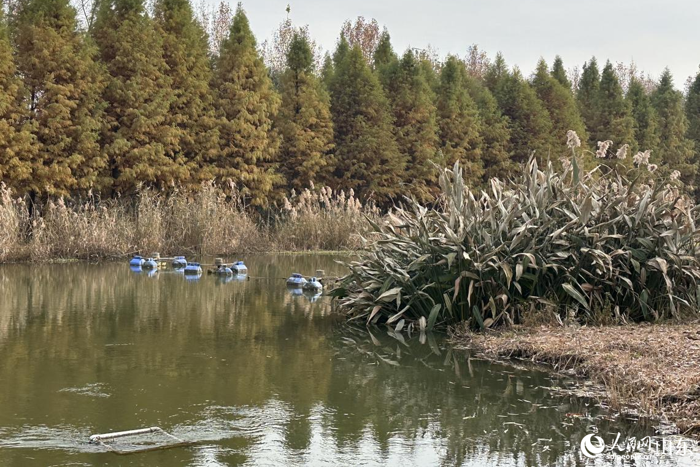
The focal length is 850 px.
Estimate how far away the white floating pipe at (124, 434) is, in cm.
434.8
